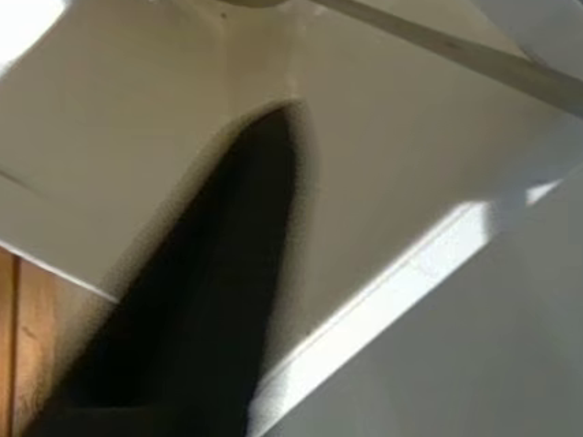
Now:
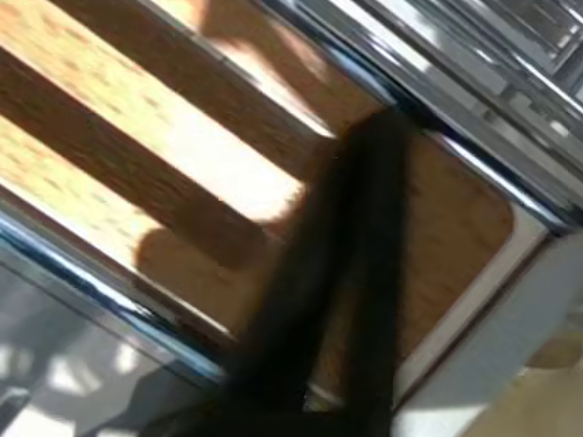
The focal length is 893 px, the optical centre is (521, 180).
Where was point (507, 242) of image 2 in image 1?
out of view
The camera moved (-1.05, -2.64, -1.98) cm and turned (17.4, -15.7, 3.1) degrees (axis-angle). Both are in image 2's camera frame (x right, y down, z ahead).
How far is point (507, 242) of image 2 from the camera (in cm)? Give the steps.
Same point in image 1: out of view, so can't triangulate
Estimated depth ≈ 13.0 cm
